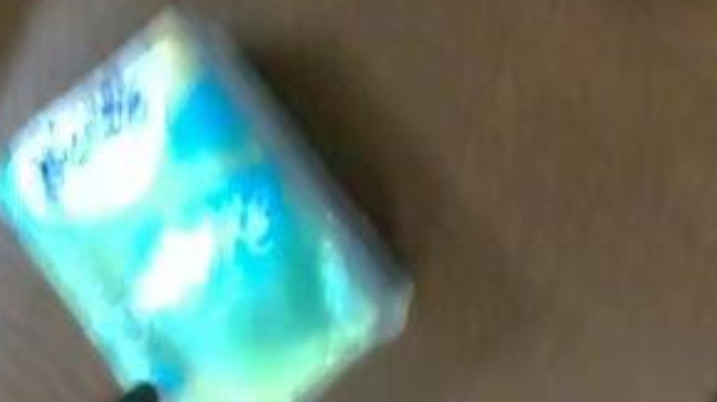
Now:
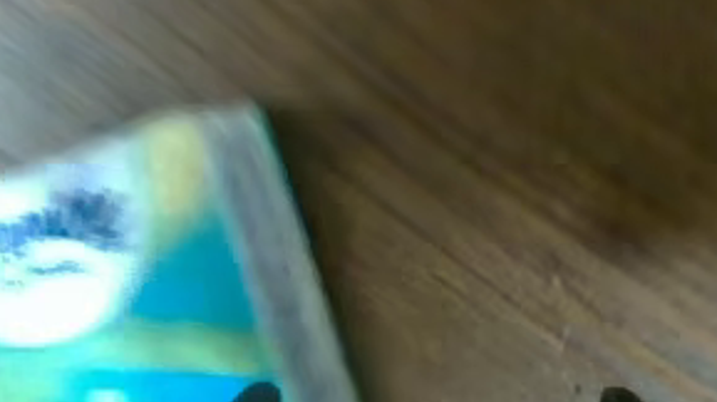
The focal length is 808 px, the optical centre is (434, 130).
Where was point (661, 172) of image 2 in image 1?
out of view
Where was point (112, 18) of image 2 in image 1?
out of view
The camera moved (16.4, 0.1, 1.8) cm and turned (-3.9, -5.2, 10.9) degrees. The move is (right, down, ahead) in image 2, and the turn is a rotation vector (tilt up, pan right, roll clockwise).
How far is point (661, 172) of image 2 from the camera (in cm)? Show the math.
In image 1: out of view, so can't triangulate
Estimated depth ~ 12.1 cm
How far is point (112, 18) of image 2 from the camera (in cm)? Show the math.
In image 1: out of view, so can't triangulate
Estimated depth ~ 14.0 cm
